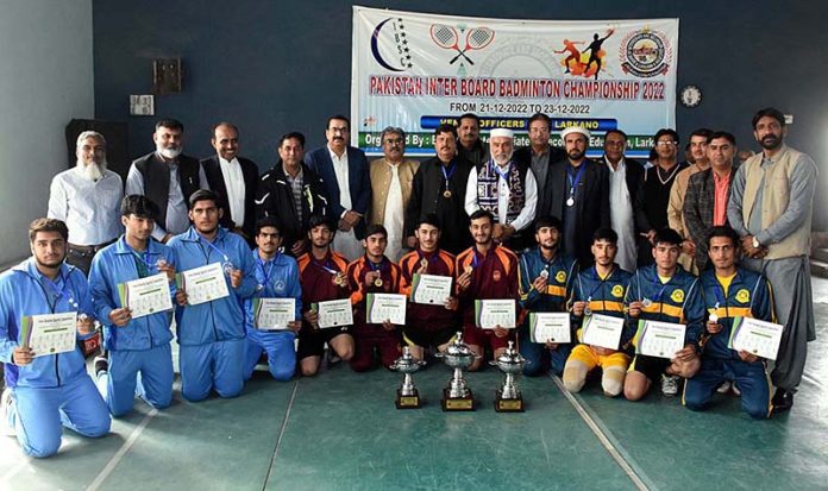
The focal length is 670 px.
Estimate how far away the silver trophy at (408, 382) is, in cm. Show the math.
Edge pixels: (405, 345), (408, 408)
True size: about 38.4 cm
Size in pixels = sqrt((408 - 405)^2 + (408 - 345)^2) = 63 px
Distance from the camera = focal length * true size / size in pixels = 670 * 38.4 / 63 = 408.4 cm
